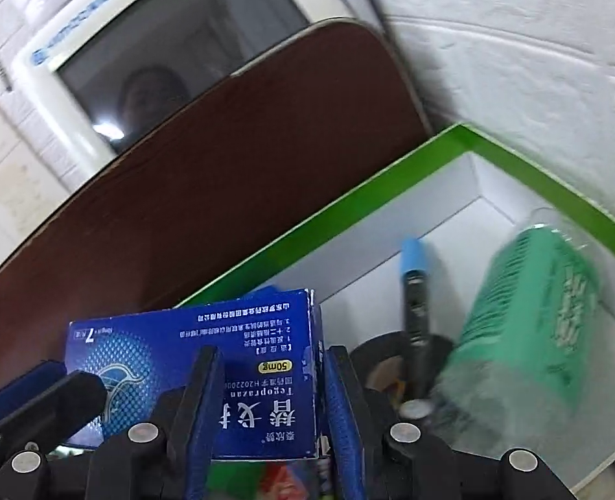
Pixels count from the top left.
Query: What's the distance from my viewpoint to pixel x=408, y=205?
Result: 27.0 cm
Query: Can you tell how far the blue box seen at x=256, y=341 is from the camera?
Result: 12.4 cm
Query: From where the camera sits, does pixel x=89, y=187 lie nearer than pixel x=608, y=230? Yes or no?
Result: No
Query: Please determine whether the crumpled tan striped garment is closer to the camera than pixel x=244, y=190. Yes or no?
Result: No crumpled tan striped garment visible
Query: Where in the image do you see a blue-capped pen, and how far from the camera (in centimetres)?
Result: x=416, y=292, 22.4 cm
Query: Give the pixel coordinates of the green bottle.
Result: x=529, y=331
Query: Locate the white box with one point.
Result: x=601, y=214
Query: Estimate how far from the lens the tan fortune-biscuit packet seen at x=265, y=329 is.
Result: Can't see any tan fortune-biscuit packet
